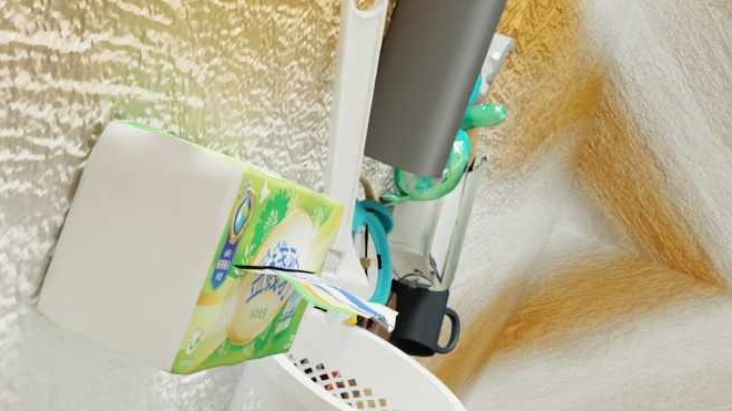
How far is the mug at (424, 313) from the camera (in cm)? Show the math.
Edge pixels: (424, 286), (424, 357)
True size ≈ 8.3 cm
Apparent size = 357 - 286 = 71 px
Focal length ≈ 1020 px
Distance from the camera = focal length · true size / apparent size = 1020 · 8.3 / 71 = 119.2 cm
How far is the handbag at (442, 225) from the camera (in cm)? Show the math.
Edge pixels: (480, 160), (444, 291)
True size ≈ 14.5 cm
Apparent size = √((480 - 444)² + (291 - 160)²) = 136 px
Distance from the camera = focal length · true size / apparent size = 1020 · 14.5 / 136 = 108.8 cm
